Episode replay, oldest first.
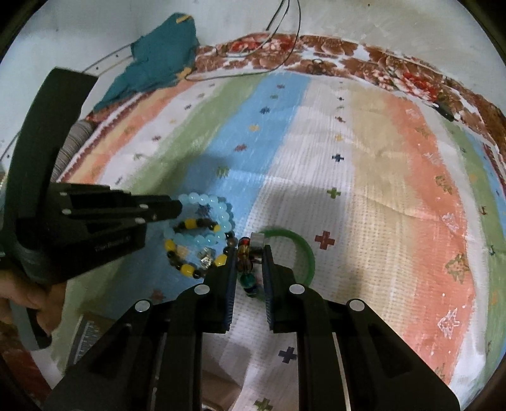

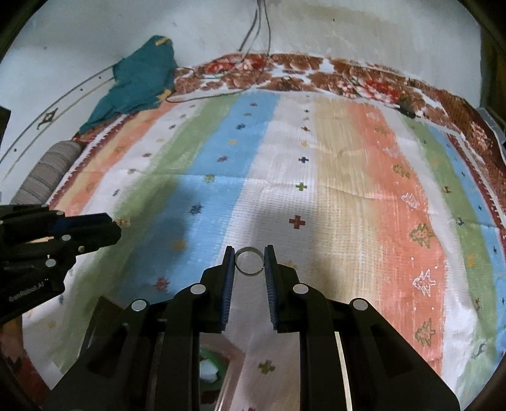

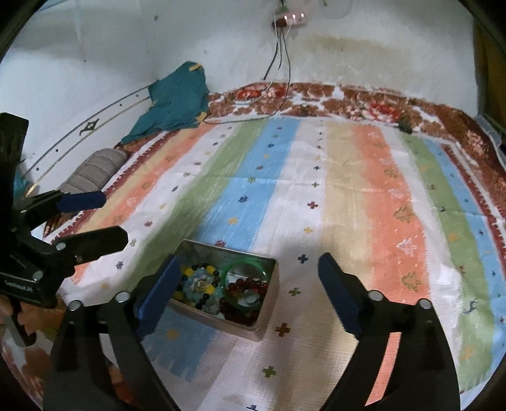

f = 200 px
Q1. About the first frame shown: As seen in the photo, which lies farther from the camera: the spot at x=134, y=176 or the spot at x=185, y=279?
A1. Looks like the spot at x=134, y=176.

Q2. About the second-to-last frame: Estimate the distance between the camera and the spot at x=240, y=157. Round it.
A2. Around 33 centimetres.

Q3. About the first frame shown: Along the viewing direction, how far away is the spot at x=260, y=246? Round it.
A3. Around 12 centimetres.

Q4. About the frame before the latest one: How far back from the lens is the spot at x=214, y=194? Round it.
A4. Somewhere near 28 centimetres.

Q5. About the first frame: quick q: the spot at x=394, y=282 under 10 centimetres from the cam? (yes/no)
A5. no

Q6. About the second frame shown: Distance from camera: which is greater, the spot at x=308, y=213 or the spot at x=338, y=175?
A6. The more distant is the spot at x=338, y=175.

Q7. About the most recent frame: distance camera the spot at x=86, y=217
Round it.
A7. Somewhere near 45 centimetres.

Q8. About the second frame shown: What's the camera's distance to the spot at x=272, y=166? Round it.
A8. Estimated at 30 centimetres.

